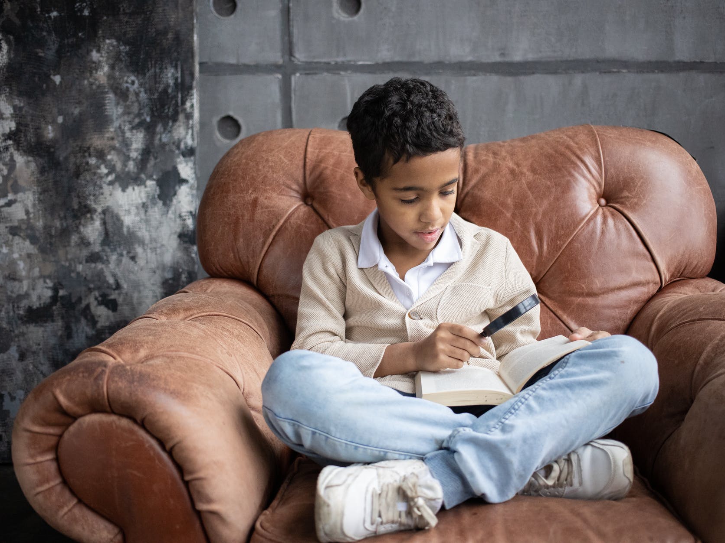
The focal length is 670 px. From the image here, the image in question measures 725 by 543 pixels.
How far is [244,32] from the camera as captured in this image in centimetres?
221

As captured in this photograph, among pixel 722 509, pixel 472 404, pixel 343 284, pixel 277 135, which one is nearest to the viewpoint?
pixel 722 509

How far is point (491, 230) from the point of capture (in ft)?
4.99

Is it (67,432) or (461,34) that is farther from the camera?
(461,34)

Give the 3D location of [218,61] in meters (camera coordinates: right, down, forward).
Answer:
(-0.48, -0.70, 2.23)

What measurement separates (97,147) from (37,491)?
1.35 metres

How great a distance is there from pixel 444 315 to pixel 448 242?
6.4 inches

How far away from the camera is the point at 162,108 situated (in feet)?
6.87

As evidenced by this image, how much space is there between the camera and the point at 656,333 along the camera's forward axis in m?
1.43

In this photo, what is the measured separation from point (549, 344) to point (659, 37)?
1.37 metres

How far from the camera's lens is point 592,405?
105 cm

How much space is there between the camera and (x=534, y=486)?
3.48 ft

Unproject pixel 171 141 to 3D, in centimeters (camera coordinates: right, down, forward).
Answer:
(-60, -41, 211)

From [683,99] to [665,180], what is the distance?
71cm

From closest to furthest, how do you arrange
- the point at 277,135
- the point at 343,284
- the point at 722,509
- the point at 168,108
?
the point at 722,509 → the point at 343,284 → the point at 277,135 → the point at 168,108

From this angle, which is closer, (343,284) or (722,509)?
(722,509)

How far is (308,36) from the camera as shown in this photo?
220 centimetres

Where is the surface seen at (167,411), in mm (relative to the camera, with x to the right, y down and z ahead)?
(-288, 207, 988)

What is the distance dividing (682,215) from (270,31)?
139 cm

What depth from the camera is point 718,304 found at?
4.39ft

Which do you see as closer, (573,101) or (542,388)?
(542,388)

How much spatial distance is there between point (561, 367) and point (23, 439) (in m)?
0.87

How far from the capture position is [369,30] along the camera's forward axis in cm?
218
